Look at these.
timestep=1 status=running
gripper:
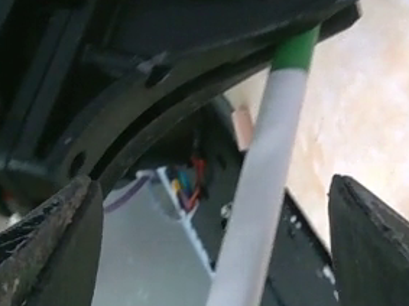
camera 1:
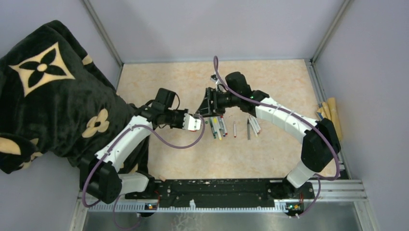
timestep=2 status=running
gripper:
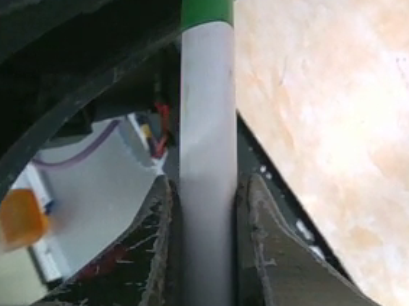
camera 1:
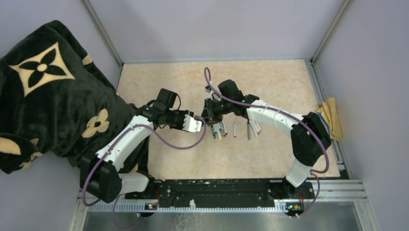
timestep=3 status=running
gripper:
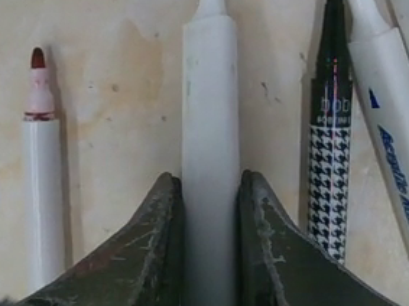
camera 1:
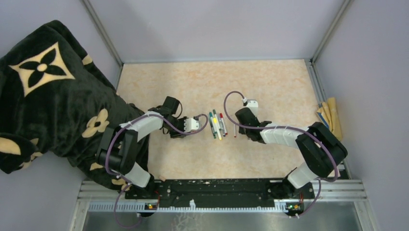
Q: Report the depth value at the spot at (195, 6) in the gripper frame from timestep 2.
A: It's 0.140 m away.
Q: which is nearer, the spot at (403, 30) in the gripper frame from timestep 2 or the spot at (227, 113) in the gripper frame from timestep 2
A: The spot at (227, 113) in the gripper frame from timestep 2 sits closer.
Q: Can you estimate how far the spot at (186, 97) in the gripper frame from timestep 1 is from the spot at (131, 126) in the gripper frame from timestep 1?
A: I'd say 0.020 m.
